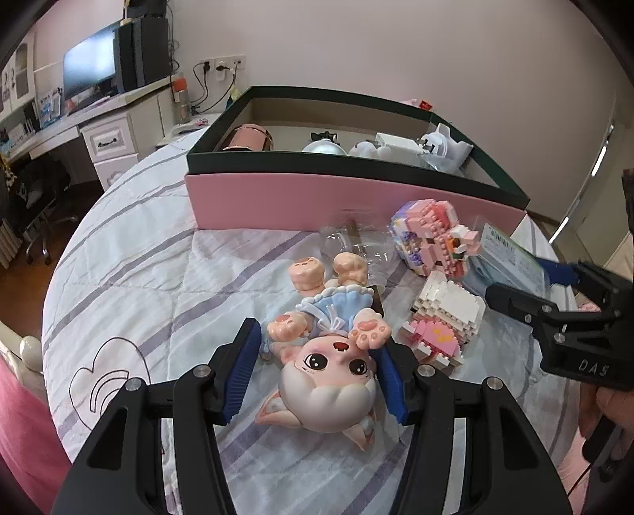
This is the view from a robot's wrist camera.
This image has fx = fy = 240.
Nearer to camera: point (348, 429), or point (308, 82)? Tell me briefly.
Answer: Of point (308, 82) and point (348, 429), the one nearer the lens is point (348, 429).
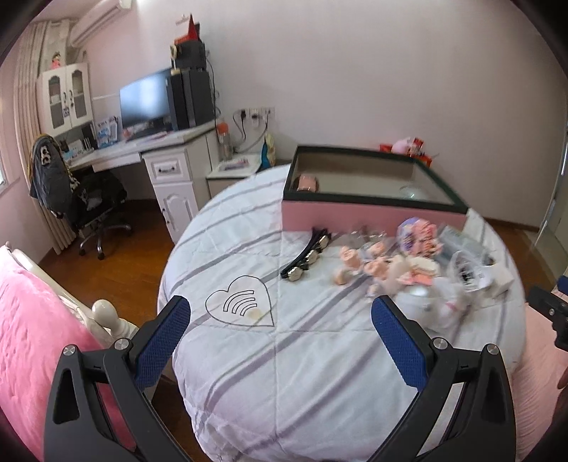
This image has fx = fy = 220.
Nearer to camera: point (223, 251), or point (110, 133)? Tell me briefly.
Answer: Of point (110, 133) and point (223, 251), the one nearer the lens is point (223, 251).
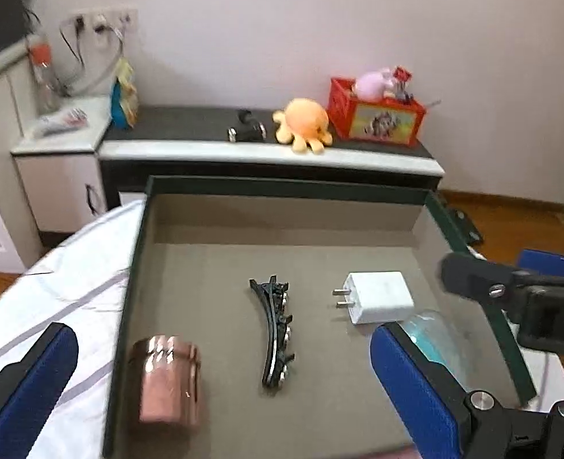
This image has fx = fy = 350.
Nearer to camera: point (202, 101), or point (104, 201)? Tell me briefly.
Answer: Of point (104, 201) and point (202, 101), the one nearer the lens is point (104, 201).
